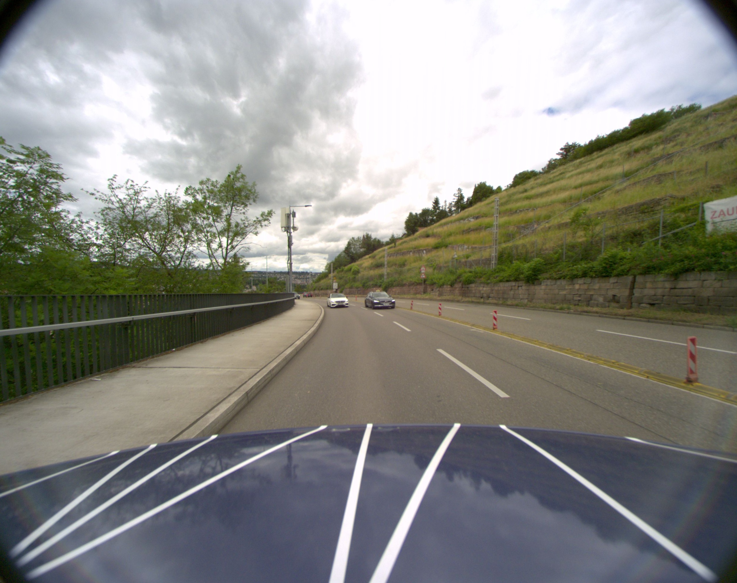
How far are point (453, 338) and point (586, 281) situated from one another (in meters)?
9.66

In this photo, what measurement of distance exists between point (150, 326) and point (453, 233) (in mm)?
52181

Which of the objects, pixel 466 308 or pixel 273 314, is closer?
pixel 273 314

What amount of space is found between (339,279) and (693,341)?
6836cm

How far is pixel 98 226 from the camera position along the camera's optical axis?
8.71 metres

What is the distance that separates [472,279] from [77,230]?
2374 centimetres

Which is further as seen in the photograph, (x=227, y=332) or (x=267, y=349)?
(x=227, y=332)

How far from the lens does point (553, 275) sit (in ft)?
49.6

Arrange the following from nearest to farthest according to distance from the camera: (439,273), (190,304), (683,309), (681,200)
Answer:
(190,304) → (683,309) → (681,200) → (439,273)

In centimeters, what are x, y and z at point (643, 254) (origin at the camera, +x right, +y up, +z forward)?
(1154, 167, 1094)

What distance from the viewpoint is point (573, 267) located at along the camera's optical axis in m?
12.9

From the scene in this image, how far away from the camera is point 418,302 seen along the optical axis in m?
27.4

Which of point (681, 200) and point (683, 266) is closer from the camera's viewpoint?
point (683, 266)

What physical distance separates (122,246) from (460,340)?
10708 millimetres

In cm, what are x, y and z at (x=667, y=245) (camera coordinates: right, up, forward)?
(1305, 213, 1135)

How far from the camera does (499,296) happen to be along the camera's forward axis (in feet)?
64.7

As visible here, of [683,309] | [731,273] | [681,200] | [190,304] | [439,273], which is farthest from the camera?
[439,273]

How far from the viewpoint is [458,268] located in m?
28.5

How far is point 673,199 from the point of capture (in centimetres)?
1366

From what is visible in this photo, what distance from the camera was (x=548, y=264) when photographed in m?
16.7

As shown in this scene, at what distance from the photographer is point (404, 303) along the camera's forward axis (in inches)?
1057

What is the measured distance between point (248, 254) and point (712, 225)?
19.6 metres

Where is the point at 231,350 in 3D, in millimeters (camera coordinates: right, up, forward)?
(-3563, -1442, 6645)
